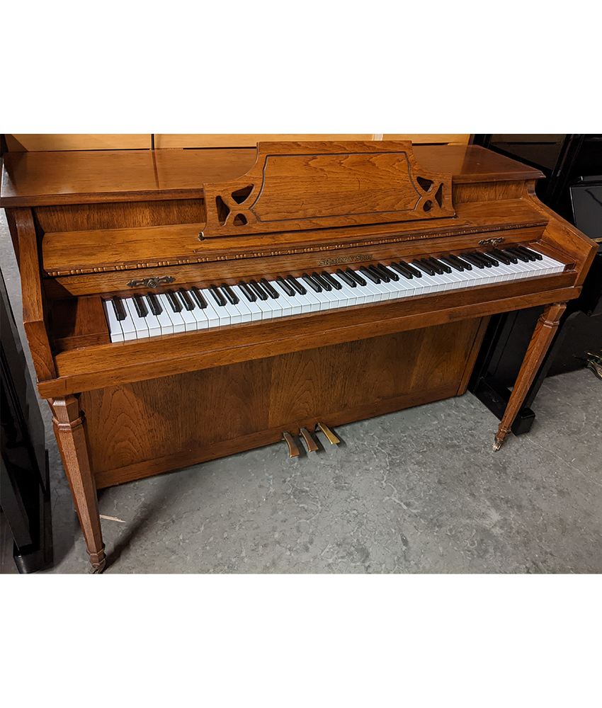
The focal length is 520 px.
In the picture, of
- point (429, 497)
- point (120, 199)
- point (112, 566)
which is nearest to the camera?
point (120, 199)

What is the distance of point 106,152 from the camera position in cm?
202

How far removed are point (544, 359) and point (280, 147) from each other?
5.99 feet

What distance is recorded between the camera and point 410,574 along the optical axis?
204cm

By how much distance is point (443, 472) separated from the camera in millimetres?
2527

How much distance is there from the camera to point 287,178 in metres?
1.80

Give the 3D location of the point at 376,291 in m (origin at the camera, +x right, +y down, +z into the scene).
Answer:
(0.27, -0.23, 1.89)

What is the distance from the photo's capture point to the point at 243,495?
2.31 metres

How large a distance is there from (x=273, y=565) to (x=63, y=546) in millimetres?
823

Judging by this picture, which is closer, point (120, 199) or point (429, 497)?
point (120, 199)

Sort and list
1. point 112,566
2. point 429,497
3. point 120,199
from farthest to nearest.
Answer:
point 429,497
point 112,566
point 120,199

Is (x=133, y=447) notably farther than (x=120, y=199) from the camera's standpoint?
Yes

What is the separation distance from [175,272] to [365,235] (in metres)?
0.72

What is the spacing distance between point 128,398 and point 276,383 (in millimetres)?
659

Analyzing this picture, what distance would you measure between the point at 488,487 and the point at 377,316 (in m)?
1.13

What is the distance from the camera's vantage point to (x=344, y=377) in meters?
2.56

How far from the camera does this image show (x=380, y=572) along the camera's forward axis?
6.70 ft

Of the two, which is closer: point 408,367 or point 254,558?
point 254,558

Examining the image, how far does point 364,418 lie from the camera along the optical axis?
2793 millimetres

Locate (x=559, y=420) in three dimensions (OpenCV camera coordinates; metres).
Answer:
(1.46, 0.38, 2.96)

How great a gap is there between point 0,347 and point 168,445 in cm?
82

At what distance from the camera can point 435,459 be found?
8.53 feet

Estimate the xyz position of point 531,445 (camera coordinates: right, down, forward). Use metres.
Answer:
(1.22, 0.48, 2.76)
